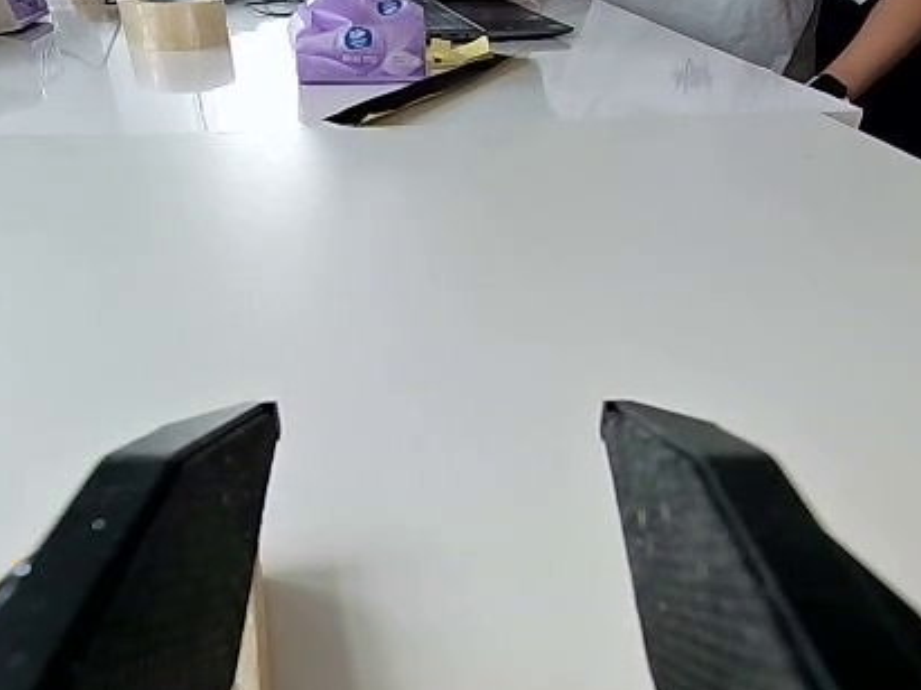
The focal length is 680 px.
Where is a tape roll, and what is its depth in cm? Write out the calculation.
Pixel: (171, 19)
Edges: (124, 23), (225, 19)
Size in the image = √((225 - 124)² + (23 - 19)²) = 101 px
Physical size ≈ 10.2 cm
Depth = focal length × physical size / size in the image = 680 × 10.2 / 101 = 68.7 cm
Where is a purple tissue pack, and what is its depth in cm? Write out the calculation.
Pixel: (359, 32)
Edges: (290, 31), (424, 31)
Size in the image = 424 - 290 = 134 px
Physical size ≈ 11.5 cm
Depth = focal length × physical size / size in the image = 680 × 11.5 / 134 = 58.4 cm
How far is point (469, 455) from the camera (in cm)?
21.4
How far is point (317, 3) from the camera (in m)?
0.573
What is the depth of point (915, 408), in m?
0.232
